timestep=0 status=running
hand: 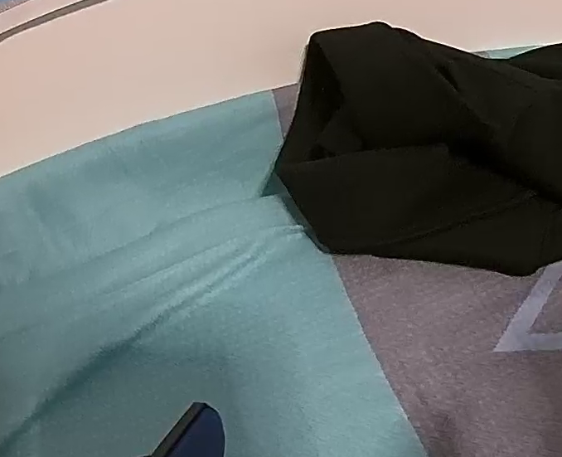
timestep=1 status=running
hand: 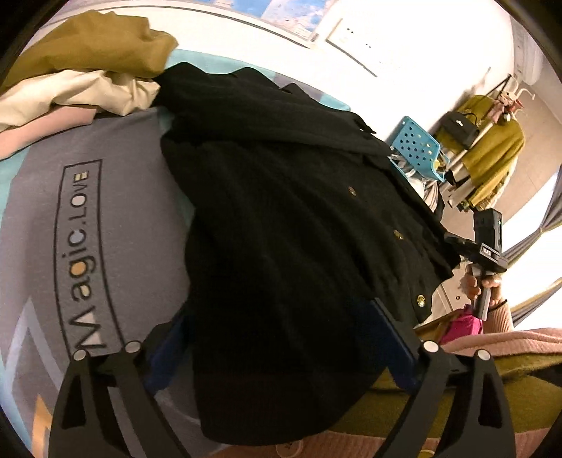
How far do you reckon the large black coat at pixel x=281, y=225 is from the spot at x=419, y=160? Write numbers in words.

thirty-four inches

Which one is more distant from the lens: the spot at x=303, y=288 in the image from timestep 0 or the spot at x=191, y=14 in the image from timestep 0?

the spot at x=191, y=14 in the image from timestep 0

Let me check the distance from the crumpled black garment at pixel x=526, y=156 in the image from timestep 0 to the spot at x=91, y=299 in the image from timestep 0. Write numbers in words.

nine inches

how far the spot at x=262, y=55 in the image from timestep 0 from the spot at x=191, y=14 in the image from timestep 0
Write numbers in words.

two inches

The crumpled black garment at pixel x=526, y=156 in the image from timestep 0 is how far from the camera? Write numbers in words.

nine inches

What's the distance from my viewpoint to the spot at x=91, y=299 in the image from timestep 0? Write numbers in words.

eleven inches

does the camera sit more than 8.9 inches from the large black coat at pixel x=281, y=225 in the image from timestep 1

no

